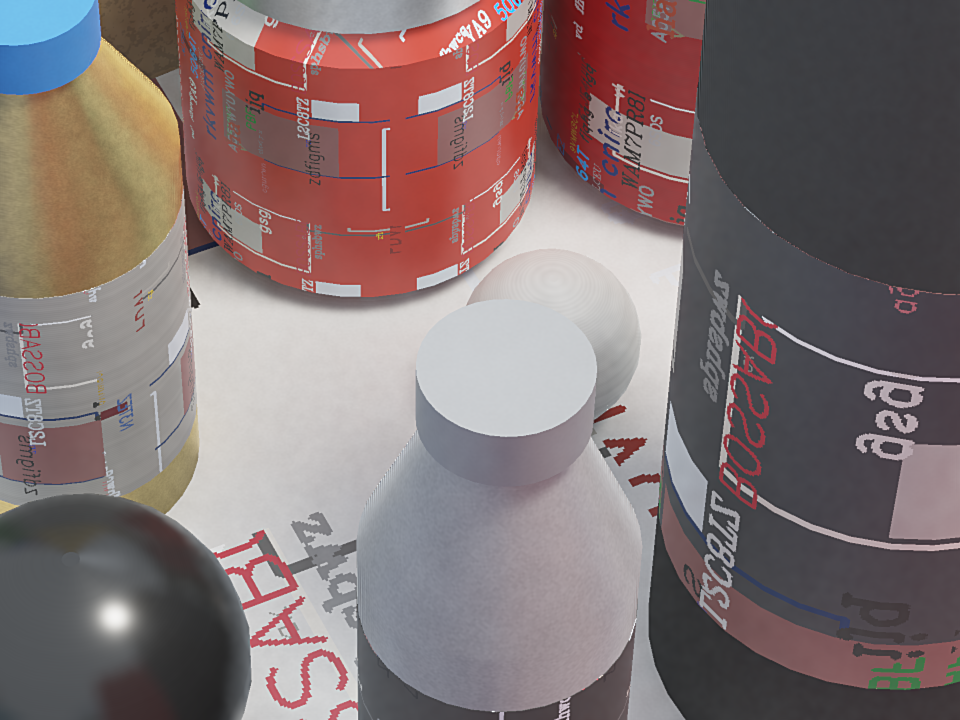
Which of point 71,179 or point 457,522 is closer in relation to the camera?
point 457,522

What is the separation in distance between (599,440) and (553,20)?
0.099 meters

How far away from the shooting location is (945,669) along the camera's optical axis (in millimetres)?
671

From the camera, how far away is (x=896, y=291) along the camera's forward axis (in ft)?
1.932

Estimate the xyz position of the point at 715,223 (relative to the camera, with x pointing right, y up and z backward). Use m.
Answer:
(0.042, 0.024, -0.613)

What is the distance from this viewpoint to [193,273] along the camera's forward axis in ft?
2.610

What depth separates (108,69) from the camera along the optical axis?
0.672 m

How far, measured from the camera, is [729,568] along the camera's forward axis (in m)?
0.668

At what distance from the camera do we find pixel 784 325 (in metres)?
0.609

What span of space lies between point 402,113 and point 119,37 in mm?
108

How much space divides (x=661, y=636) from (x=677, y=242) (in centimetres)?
12.3

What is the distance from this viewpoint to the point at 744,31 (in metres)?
0.575

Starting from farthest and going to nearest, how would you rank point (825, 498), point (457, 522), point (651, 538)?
1. point (651, 538)
2. point (825, 498)
3. point (457, 522)

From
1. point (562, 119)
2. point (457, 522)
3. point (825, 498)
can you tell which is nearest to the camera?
point (457, 522)

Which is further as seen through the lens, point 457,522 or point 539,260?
point 539,260

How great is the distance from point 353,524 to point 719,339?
0.472 feet

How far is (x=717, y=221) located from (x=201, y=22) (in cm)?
17.2

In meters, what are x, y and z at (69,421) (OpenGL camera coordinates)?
(-0.084, -0.013, -0.710)

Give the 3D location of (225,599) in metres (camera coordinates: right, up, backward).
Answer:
(-0.049, -0.046, -0.673)

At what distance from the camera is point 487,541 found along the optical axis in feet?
1.909

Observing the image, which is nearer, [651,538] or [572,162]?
[651,538]

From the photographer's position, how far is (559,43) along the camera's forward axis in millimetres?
792

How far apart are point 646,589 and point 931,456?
0.430 feet
